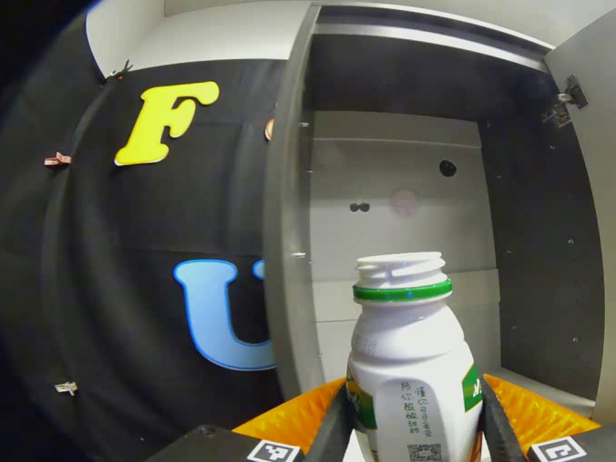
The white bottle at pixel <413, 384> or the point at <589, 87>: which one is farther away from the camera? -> Probably the point at <589, 87>.
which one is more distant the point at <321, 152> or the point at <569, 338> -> The more distant is the point at <321, 152>.
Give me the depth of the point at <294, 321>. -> The depth is 219 millimeters.
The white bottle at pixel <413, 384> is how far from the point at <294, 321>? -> About 144 millimeters.
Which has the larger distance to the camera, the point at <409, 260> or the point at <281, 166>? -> The point at <281, 166> is further away.
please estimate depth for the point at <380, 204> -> I'd say 506 millimeters.
